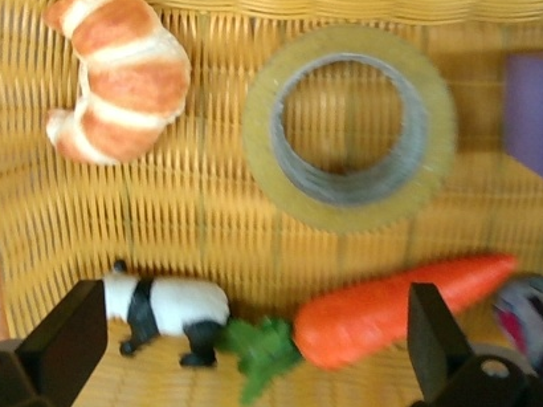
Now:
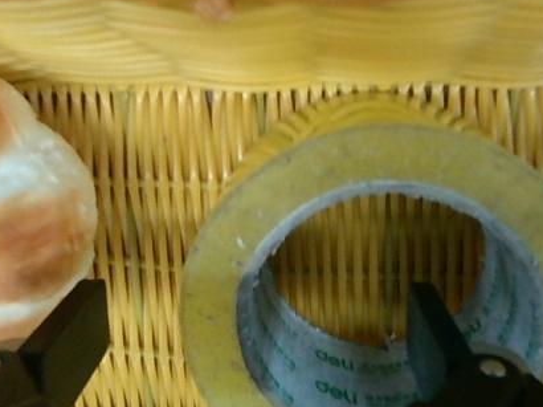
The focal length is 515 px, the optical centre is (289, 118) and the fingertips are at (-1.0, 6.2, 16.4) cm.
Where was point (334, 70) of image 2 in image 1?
[325, 8]
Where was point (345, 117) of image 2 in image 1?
[330, 31]
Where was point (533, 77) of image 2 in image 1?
[434, 19]
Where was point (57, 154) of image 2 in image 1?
[174, 41]
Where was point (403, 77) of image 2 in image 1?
[363, 15]
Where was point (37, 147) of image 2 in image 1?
[165, 36]
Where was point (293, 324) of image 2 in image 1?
[294, 155]
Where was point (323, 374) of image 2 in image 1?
[310, 177]
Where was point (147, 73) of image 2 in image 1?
[220, 4]
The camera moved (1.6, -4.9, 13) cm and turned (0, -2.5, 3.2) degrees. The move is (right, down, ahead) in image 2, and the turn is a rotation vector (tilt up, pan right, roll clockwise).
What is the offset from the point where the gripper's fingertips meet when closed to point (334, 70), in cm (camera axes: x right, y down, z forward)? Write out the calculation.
Same point in image 1: (325, 8)
Lens distortion: small
Without the rotation = (325, 8) rotated by (0, 2.5, -3.2) degrees = (341, 5)
Disparity in y = 5 − 70 = -65 px
Pixels from centre = 5 − 118 = -113 px
Depth = (focal length × move down − pixels from centre × move ahead) ÷ disparity = (515 × (-4.9) − (-113) × 13) ÷ (-65) = (-2523.5 − (-1469)) ÷ (-65) = -1054.5 ÷ (-65) = 16.2 cm
Right of the camera = (x − centre x) × depth ÷ focal length = (334 − 289) × 16.2 ÷ 515 = 1.4 cm
Down from the camera = (y − centre y) × depth ÷ focal length = (70 − 118) × 16.2 ÷ 515 = -1.5 cm
From the fingertips = (right, down, depth) − fingertips = (1.4, -1.5, 16.2) − (-1.0, 6.2, 16.4) = (2.4, -7.7, -0.2) cm
Between the fingers? no
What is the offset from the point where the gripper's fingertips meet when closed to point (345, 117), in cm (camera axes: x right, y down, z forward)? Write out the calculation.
Same point in image 1: (330, 31)
Lens distortion: small
Without the rotation = (330, 31) rotated by (0, 2.5, -3.2) degrees = (348, 28)
Disparity in y = 28 − 117 = -89 px
Pixels from centre = 28 − 118 = -90 px
Depth = (focal length × move down − pixels from centre × move ahead) ÷ disparity = (515 × (-4.9) − (-90) × 13) ÷ (-89) = (-2523.5 − (-1170)) ÷ (-89) = -1353.5 ÷ (-89) = 15.2 cm
Right of the camera = (x − centre x) × depth ÷ focal length = (345 − 289) × 15.2 ÷ 515 = 1.7 cm
Down from the camera = (y − centre y) × depth ÷ focal length = (117 − 118) × 15.2 ÷ 515 = 0.0 cm
From the fingertips = (right, down, depth) − fingertips = (1.7, 0.0, 15.2) − (-1.0, 6.2, 16.4) = (2.7, -6.2, -1.2) cm
Between the fingers? no
